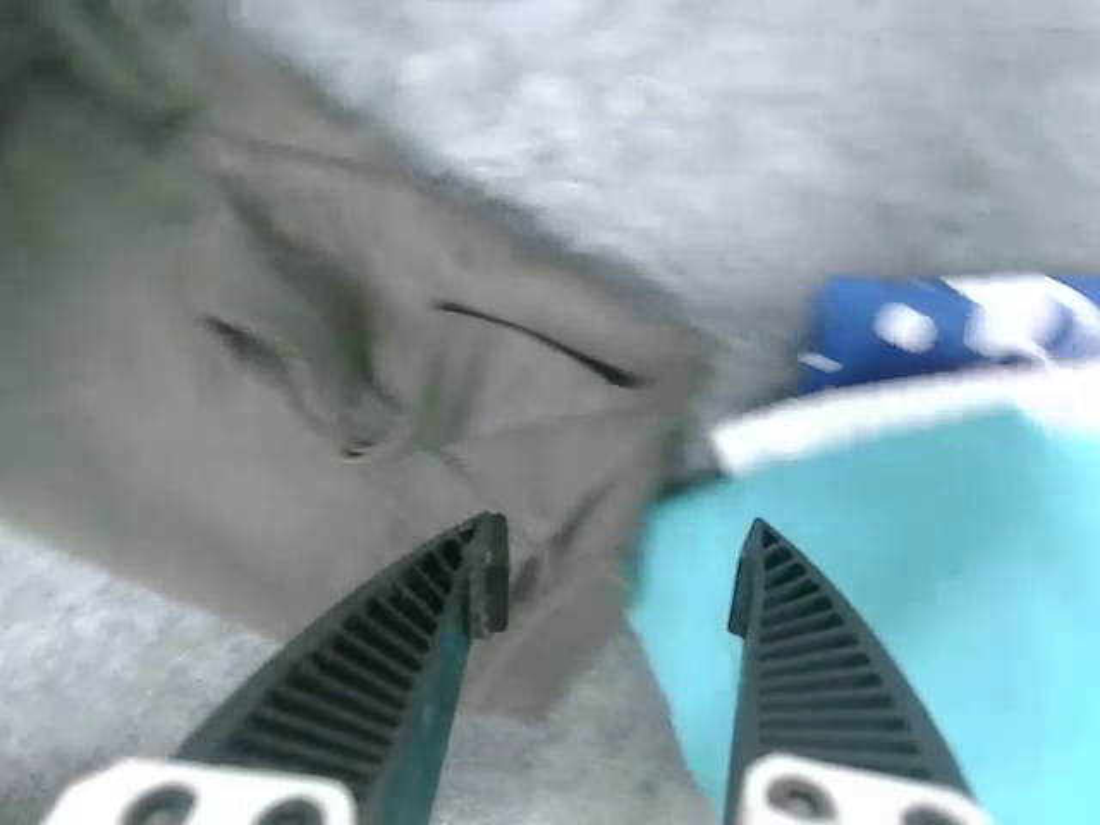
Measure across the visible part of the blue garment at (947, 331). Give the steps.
Real size ≈ 2.6 cm
Edge pixels: (946, 278), (948, 371)
Size in pixels = √((948 - 946)² + (371 - 278)²) = 93 px
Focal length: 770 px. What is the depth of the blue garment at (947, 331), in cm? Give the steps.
Distance from the camera = focal length · real size / size in pixels = 770 · 2.6 / 93 = 21.5 cm
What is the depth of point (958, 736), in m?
0.178
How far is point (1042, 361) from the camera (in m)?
0.205
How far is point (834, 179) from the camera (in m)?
0.217
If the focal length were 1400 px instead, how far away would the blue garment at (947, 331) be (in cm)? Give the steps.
Distance from the camera = focal length · real size / size in pixels = 1400 · 2.6 / 93 = 39.1 cm
